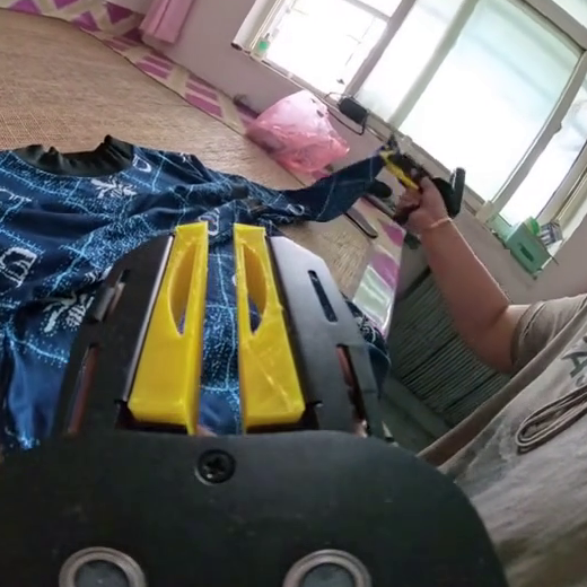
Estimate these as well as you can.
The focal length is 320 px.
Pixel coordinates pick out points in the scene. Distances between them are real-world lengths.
The Euclidean distance from the spot at (18, 69) to the spot at (494, 150) measures 278 centimeters.
Measured from the camera, the spot at (225, 54) is 202 centimeters away.
Taking depth into account, the spot at (484, 111) and the spot at (225, 54) are 207 centimeters apart.
The camera is separated from the spot at (494, 150) by 194 centimeters.
Along the camera's viewing axis, the spot at (27, 47) is 76 centimeters out.
The 3D distance between the spot at (27, 47) and the spot at (108, 238) comes to 129 centimeters.
The photo places the spot at (484, 111) at a depth of 186 centimeters.
